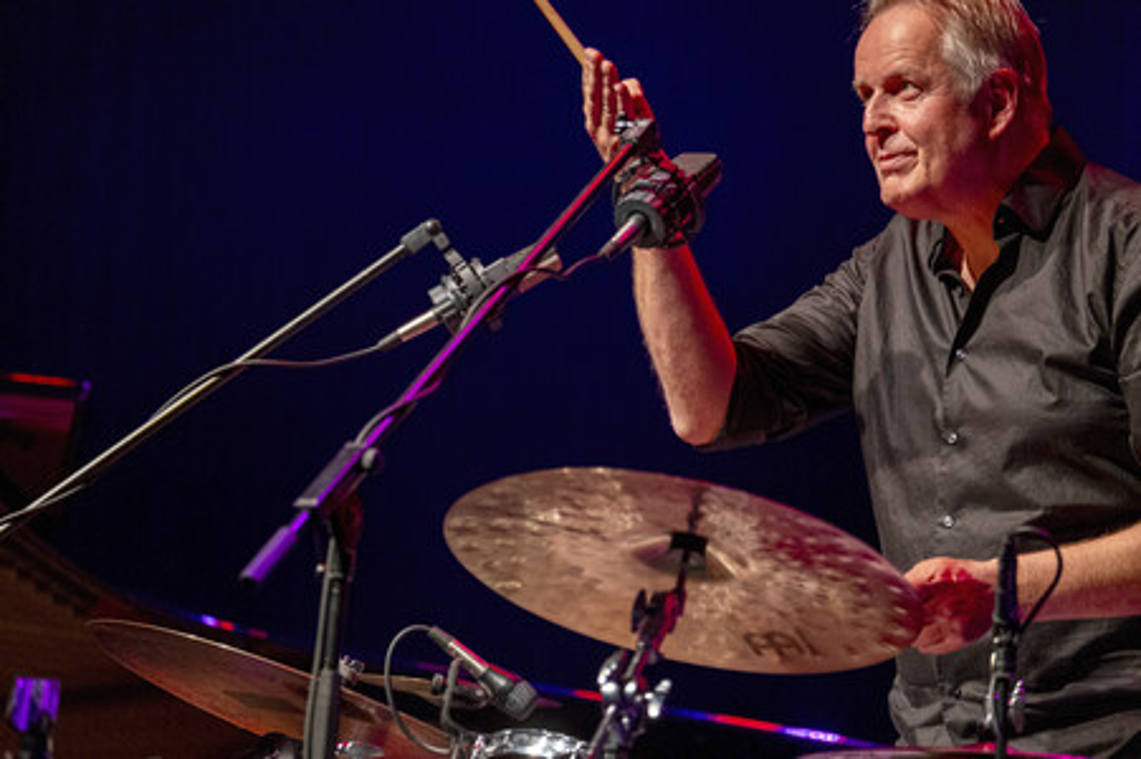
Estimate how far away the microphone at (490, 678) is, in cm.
635.0
